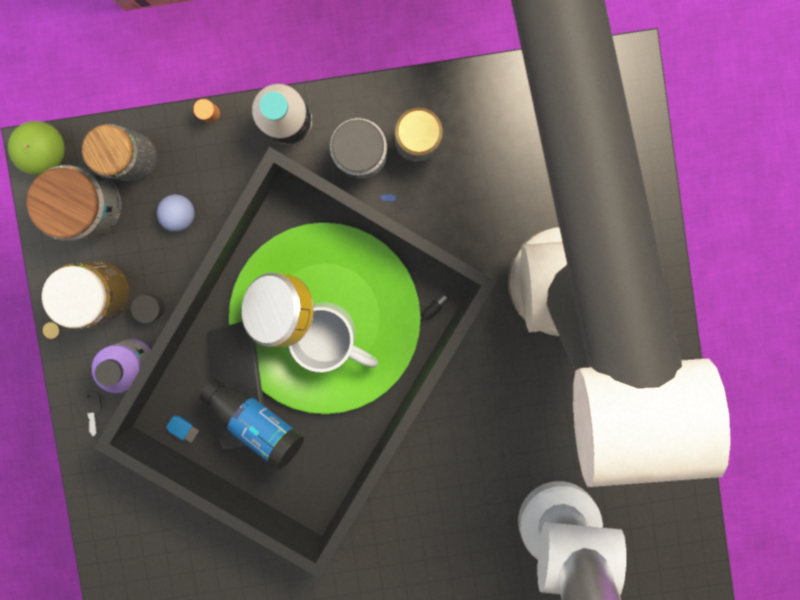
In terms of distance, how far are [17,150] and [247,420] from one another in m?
0.422

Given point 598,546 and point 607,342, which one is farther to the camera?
point 598,546

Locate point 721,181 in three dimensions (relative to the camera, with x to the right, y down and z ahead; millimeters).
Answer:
(662, -244, 2310)

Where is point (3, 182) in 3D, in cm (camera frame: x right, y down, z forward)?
(-81.3, -24.1, 230.0)

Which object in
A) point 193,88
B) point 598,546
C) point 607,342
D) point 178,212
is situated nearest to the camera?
point 607,342

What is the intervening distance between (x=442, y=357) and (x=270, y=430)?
0.704 ft

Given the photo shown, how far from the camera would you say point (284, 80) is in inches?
90.19

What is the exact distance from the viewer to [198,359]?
1.401 m

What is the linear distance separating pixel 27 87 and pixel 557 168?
164.8 cm

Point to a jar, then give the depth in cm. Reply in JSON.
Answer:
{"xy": [85, 294], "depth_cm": 127.8}

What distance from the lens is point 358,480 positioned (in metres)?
1.369

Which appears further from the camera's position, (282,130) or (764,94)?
(764,94)

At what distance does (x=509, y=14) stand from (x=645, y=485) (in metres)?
1.193

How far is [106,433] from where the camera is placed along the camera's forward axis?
1289mm

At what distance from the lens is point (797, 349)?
2.334 meters

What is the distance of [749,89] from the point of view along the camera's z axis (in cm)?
229.8

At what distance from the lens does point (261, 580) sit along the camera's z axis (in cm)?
142.3

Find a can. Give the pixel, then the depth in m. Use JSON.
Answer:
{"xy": [277, 310], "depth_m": 1.280}

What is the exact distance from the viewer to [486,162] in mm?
1391
